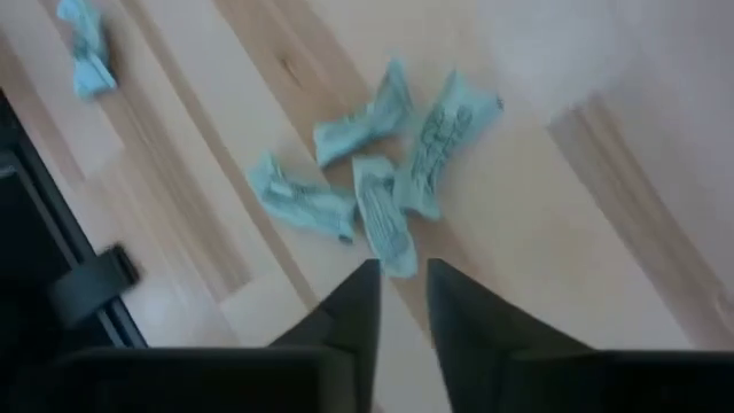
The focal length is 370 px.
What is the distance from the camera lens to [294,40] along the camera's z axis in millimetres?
175

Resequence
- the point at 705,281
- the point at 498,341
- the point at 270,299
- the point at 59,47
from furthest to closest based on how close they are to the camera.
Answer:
the point at 59,47
the point at 270,299
the point at 705,281
the point at 498,341

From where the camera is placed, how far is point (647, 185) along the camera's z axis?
145 millimetres

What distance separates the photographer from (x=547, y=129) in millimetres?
152

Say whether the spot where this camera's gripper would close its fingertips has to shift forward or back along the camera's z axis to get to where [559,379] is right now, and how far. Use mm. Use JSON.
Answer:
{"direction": "back", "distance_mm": 64}

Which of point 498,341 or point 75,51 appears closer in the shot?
point 498,341

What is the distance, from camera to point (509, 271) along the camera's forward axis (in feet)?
0.524

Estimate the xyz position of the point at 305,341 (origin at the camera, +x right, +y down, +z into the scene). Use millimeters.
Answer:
(-10, 22, 61)

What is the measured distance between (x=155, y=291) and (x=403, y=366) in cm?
14.1

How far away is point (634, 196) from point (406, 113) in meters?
0.098

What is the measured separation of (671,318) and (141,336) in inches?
10.24

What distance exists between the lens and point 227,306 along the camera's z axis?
0.640 feet

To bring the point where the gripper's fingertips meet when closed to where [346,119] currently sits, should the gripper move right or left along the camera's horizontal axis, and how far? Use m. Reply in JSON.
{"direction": "left", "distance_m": 0.020}

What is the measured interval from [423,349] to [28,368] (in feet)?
0.768

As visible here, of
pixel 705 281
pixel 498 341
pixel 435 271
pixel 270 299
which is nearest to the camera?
pixel 498 341

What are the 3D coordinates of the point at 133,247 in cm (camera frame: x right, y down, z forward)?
(-13.1, 2.1, 20.7)

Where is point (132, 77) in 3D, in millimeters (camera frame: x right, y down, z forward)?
(-127, -71, 199)

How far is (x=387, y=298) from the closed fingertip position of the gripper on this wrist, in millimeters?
69

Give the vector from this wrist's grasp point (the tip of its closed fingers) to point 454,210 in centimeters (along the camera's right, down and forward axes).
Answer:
(2.7, -1.8, 5.4)

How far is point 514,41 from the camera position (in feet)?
0.500

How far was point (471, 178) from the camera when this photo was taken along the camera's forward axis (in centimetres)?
16.1

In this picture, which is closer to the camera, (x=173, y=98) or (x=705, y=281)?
(x=705, y=281)

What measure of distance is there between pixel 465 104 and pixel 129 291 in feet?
0.672

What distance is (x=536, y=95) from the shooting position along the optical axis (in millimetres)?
152

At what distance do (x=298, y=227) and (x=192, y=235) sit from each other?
0.203 ft

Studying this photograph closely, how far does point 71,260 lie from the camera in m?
0.217
